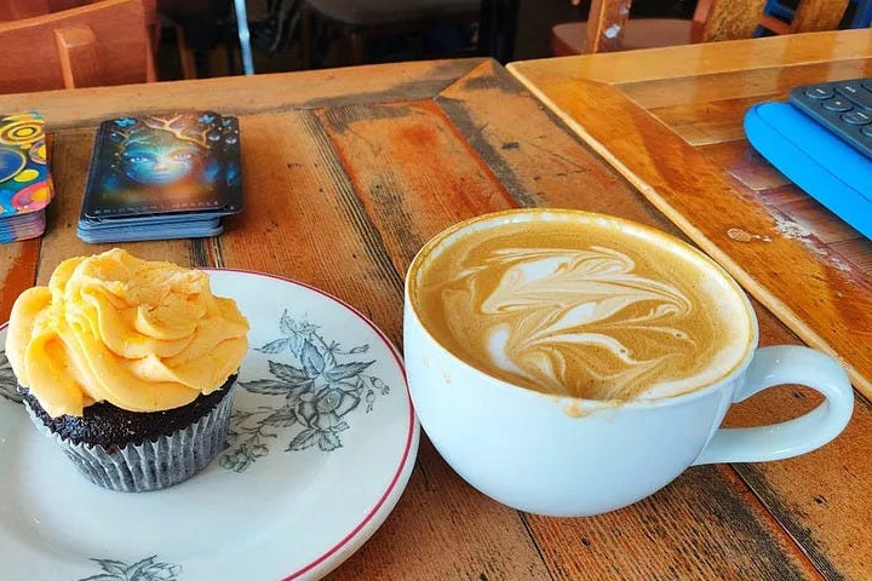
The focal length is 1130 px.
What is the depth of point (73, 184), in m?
0.548
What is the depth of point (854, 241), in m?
0.504
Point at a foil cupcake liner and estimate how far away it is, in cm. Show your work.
Location: (149, 453)
Endpoints: (74, 465), (224, 438)
Apparent size = √((224 − 74)² + (465 − 438)²) = 152 px
True size ≈ 5.2 cm
Depth = focal length × true size ÷ apparent size = 1130 × 5.2 ÷ 152 = 38.7 cm
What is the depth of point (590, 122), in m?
0.604
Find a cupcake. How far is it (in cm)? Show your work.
Location: (128, 367)
Endpoints: (51, 275), (208, 461)
Apparent size = √((208 − 51)² + (461 − 275)²) = 243 px
True size ≈ 8.2 cm
Depth = focal length × true size ÷ apparent size = 1130 × 8.2 ÷ 243 = 38.1 cm
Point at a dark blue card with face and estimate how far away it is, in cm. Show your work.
Location: (164, 168)
Endpoints: (86, 184), (240, 154)
Apparent size = √((240 − 86)² + (184 − 154)²) = 157 px
True size ≈ 7.5 cm
Depth = focal length × true size ÷ apparent size = 1130 × 7.5 ÷ 157 = 54.0 cm
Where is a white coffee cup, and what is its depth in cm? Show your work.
Location: (601, 430)
Endpoints: (412, 397), (848, 419)
Apparent size = √((848 − 412)² + (419 − 397)²) = 437 px
True size ≈ 13.4 cm
Depth = focal length × true size ÷ apparent size = 1130 × 13.4 ÷ 437 = 34.6 cm
